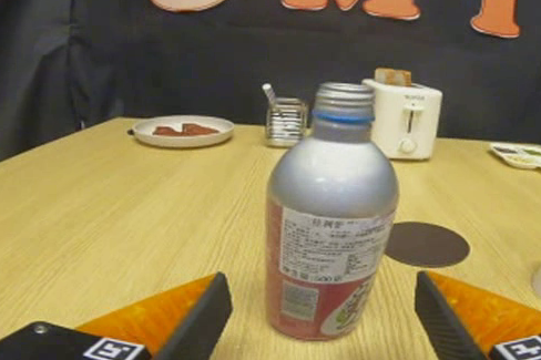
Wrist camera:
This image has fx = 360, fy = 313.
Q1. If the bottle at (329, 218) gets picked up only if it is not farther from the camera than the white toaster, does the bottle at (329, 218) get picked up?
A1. yes

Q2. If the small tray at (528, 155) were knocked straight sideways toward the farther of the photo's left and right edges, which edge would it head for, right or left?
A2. left

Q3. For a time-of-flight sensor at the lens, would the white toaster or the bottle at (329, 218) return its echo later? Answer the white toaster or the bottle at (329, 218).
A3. the white toaster

